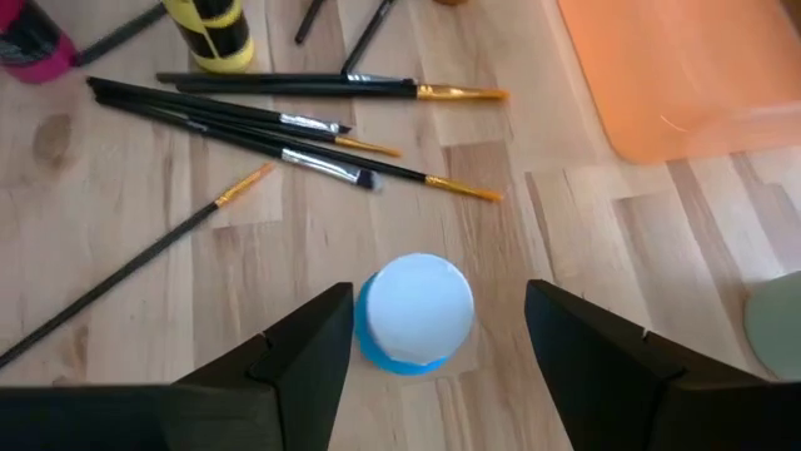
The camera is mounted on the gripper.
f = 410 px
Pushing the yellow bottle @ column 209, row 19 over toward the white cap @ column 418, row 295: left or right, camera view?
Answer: right
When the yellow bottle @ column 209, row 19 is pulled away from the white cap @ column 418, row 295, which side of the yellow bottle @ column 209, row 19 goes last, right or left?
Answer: right
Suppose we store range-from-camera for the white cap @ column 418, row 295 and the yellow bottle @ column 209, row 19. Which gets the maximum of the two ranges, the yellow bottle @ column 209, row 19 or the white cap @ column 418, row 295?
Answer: the yellow bottle
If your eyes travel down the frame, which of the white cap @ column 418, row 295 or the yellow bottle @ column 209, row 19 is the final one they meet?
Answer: the white cap
